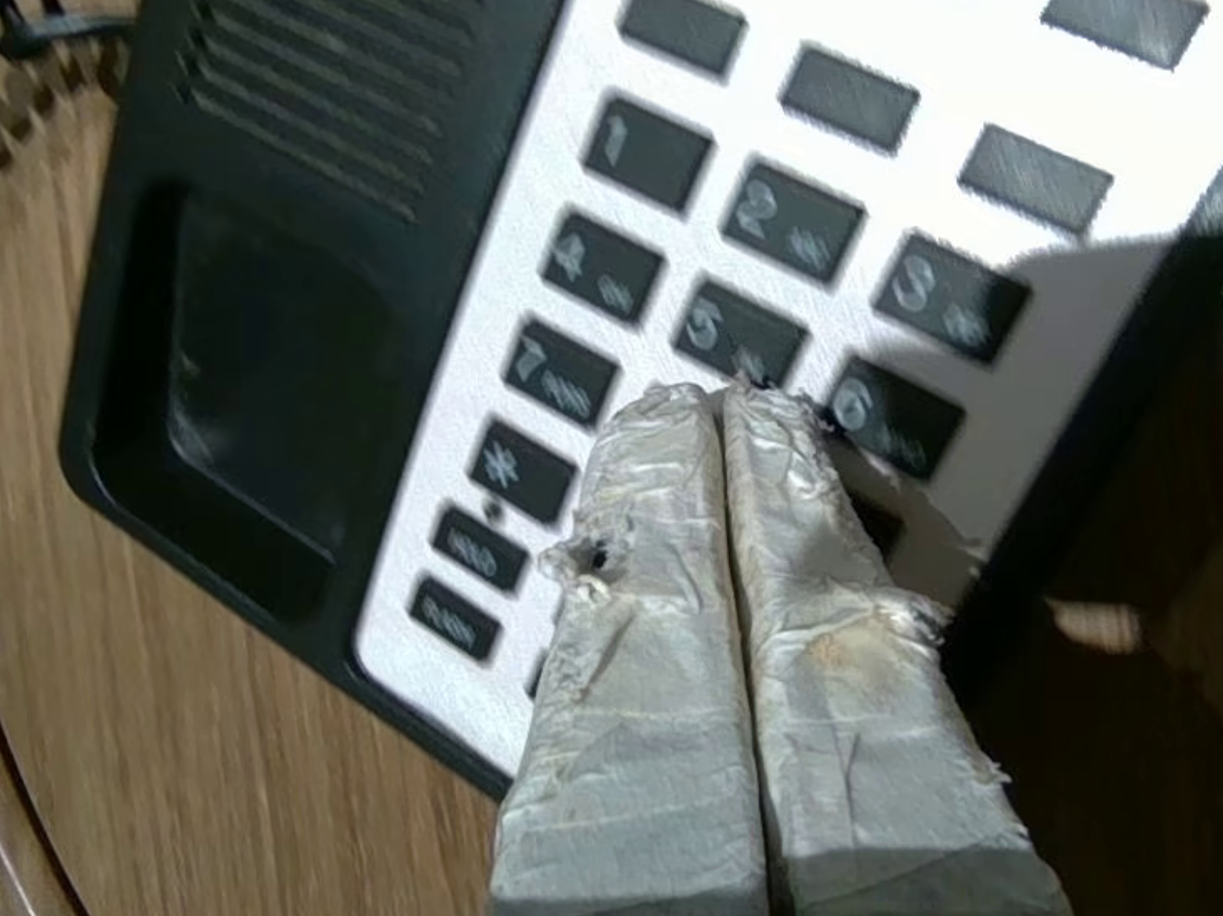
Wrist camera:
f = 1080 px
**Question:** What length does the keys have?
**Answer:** 1.4 cm

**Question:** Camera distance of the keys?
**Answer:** 11.9 cm

